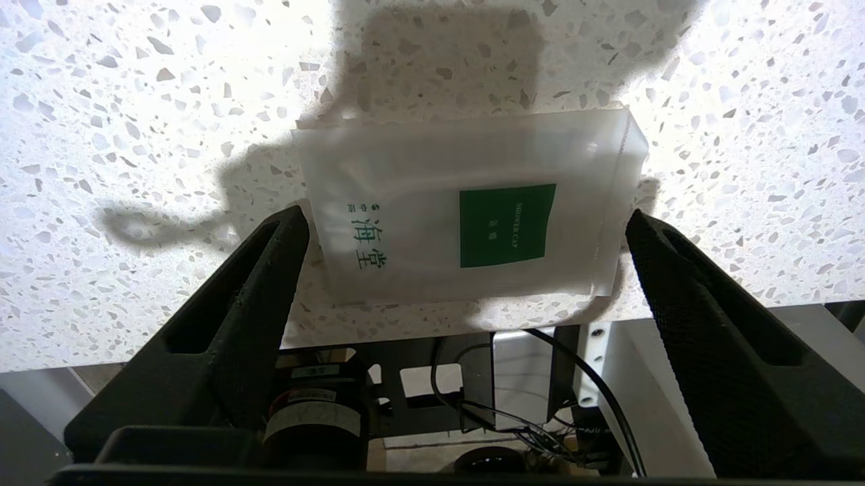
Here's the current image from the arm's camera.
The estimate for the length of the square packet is 98mm.
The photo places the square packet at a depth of 132mm.
